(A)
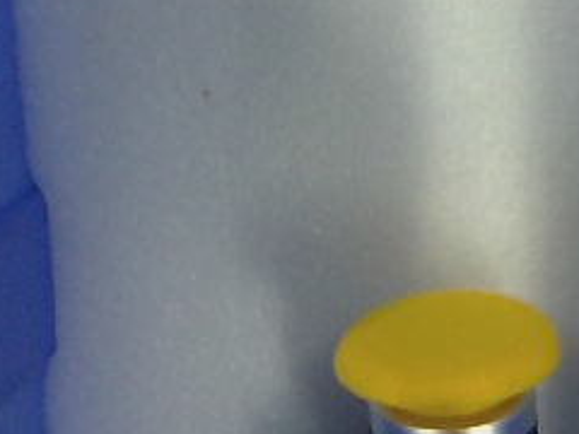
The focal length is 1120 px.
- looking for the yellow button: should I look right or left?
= right
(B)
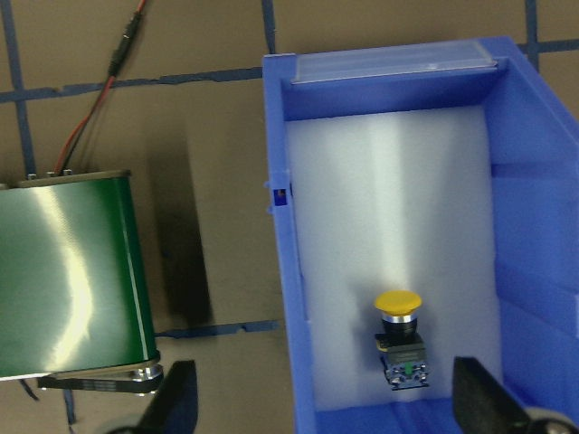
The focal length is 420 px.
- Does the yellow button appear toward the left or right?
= right
